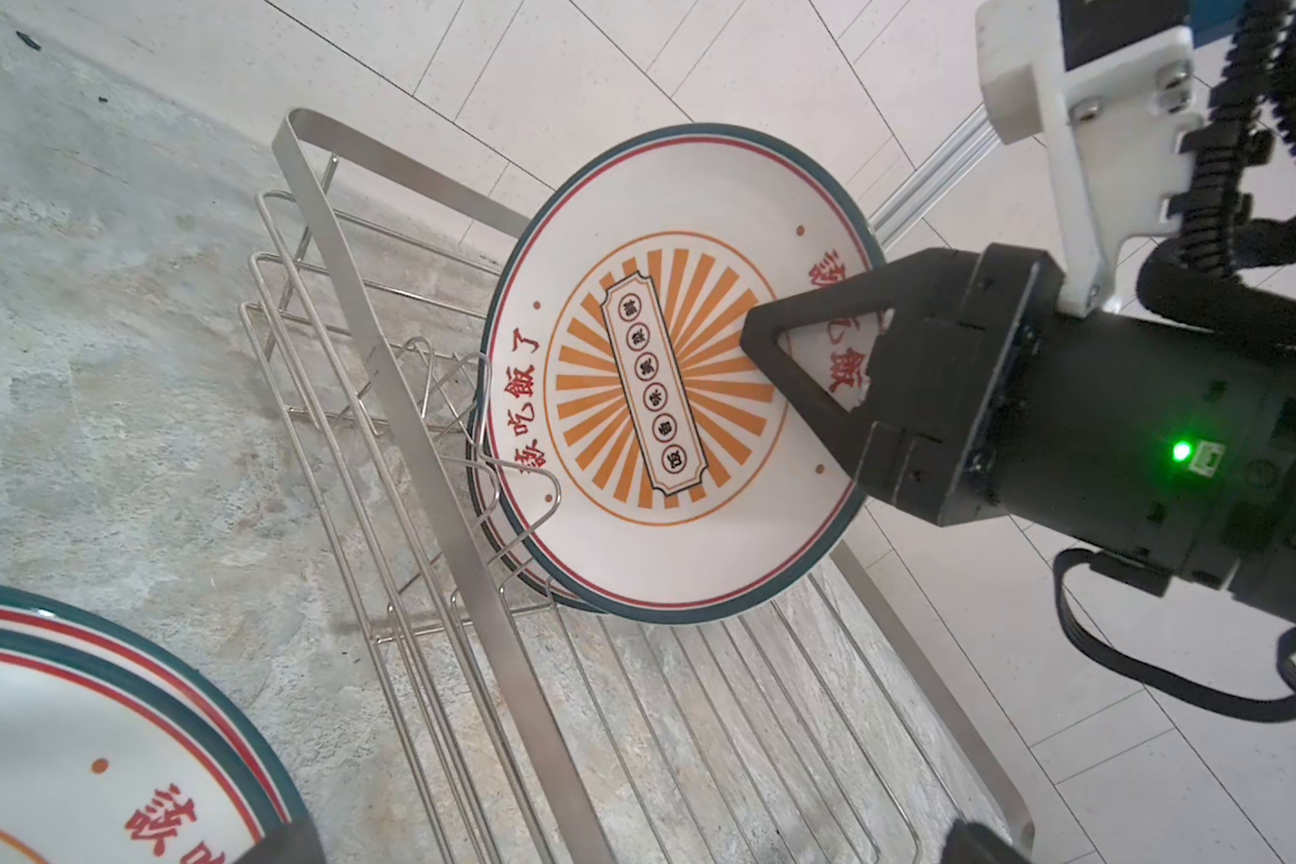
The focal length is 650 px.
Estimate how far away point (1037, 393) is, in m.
0.168
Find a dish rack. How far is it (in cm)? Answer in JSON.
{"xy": [742, 762], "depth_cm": 39.8}
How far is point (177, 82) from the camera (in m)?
0.434
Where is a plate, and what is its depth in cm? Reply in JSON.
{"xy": [703, 221], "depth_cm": 27.0}
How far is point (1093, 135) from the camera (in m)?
0.175
